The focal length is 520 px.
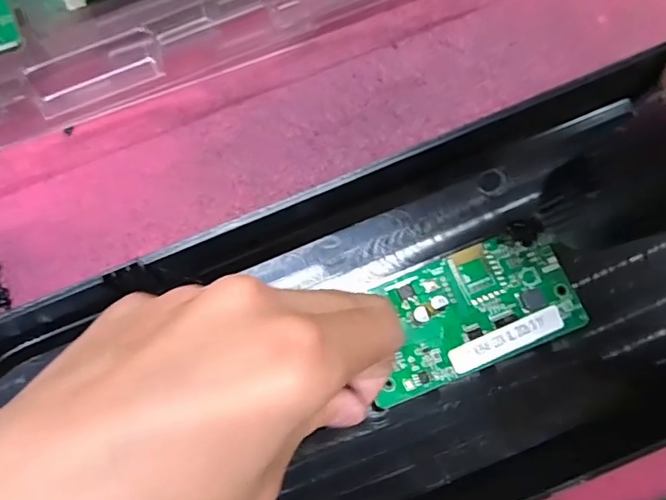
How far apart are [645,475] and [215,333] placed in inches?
7.78

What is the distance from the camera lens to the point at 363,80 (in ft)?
0.87

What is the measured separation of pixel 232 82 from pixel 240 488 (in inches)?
7.66

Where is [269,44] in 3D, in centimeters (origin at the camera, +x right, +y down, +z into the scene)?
(-3.2, -9.8, 25.9)

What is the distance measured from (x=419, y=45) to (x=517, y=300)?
0.431ft

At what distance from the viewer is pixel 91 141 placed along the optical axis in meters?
0.24

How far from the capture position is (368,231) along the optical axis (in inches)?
9.43

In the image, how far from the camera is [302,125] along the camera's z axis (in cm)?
25.5

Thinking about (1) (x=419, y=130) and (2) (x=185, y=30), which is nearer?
(2) (x=185, y=30)

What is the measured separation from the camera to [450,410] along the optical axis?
0.22 meters

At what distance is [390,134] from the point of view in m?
0.26

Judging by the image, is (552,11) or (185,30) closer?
(185,30)

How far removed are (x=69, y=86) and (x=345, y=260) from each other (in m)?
0.14

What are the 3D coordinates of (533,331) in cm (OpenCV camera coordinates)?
(8.1, 3.5, 22.9)

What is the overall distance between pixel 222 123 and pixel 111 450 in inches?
7.02

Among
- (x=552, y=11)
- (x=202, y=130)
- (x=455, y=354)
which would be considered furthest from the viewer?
(x=552, y=11)

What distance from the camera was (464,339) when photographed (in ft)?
0.73

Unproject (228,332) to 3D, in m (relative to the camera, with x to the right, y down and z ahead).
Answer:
(-0.027, 0.021, 0.127)

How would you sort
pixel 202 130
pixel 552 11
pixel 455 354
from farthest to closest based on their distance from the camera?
pixel 552 11
pixel 202 130
pixel 455 354

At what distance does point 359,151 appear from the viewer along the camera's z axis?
0.25 m

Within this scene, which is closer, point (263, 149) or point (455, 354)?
point (455, 354)

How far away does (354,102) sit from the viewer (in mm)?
261

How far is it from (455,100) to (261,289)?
168 mm
